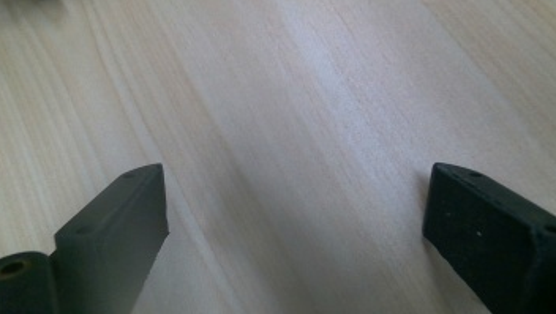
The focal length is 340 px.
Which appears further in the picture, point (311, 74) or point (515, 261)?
point (311, 74)

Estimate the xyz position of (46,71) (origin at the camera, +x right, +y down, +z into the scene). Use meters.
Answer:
(-0.096, -0.035, 0.138)

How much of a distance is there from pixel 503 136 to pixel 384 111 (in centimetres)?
3.5

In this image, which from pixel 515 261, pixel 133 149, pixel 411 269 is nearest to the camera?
pixel 515 261

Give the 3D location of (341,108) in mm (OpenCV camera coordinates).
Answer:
(21, -16, 115)

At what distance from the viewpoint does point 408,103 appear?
0.112 m

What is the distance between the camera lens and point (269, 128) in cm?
11.8

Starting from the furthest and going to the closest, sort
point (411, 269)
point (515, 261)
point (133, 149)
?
point (133, 149) > point (411, 269) > point (515, 261)

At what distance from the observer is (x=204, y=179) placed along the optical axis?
0.118 meters

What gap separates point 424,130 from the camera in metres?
0.109

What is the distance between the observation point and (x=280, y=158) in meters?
0.115

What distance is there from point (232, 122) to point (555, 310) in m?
0.096

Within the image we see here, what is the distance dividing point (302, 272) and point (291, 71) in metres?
0.067

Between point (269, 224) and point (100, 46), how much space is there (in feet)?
0.327

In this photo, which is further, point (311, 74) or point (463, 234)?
point (311, 74)

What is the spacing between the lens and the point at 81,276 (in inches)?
2.44

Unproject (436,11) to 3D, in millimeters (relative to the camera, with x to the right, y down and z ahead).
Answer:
(53, -48, 117)

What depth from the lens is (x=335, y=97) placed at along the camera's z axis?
116 millimetres

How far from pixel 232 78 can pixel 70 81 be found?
0.226 feet

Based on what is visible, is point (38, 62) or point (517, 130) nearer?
point (517, 130)

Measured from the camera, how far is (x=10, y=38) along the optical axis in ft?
0.474

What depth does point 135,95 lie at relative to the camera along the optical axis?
12.9 centimetres
